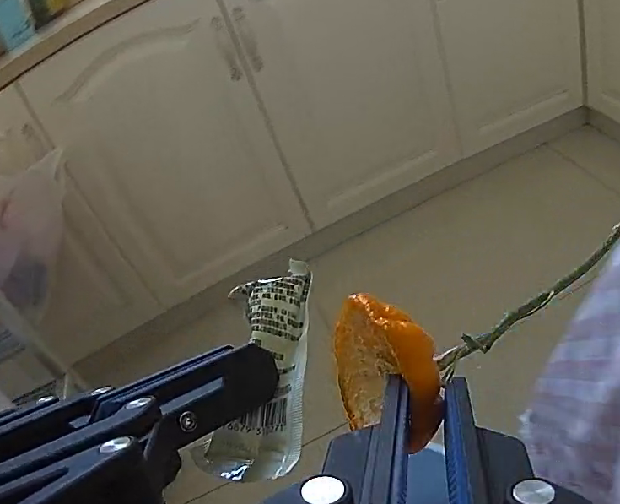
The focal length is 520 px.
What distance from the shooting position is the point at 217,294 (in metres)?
1.318

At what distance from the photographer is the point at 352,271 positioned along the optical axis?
4.193 ft

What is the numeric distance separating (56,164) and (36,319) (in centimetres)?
34.1

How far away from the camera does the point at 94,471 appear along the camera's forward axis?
84mm

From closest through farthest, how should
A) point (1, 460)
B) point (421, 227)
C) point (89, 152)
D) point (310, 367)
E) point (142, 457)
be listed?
point (142, 457) < point (1, 460) < point (89, 152) < point (310, 367) < point (421, 227)

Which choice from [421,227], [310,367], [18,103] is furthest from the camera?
[421,227]

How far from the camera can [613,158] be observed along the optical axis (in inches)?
48.75

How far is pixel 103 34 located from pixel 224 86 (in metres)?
0.278

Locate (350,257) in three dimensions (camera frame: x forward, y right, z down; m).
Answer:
(1.313, 0.102, 0.013)

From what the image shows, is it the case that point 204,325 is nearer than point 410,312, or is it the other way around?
point 410,312

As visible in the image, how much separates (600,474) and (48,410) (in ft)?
0.877

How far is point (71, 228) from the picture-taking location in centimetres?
108.6

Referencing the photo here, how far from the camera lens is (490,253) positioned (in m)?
1.159

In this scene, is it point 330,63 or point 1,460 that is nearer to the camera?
point 1,460

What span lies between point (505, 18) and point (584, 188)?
1.584 feet

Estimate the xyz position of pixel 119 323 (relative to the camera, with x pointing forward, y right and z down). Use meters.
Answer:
(1.271, -0.497, 0.177)

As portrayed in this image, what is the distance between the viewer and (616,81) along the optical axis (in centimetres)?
115.1

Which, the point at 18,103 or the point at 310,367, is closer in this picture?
the point at 18,103

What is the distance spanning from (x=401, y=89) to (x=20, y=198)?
0.851m

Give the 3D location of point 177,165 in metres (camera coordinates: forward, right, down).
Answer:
(1.089, -0.289, -0.182)

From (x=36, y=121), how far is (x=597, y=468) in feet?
3.485

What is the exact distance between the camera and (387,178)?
50.39 inches

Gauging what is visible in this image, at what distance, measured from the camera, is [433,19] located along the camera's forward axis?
1.058m
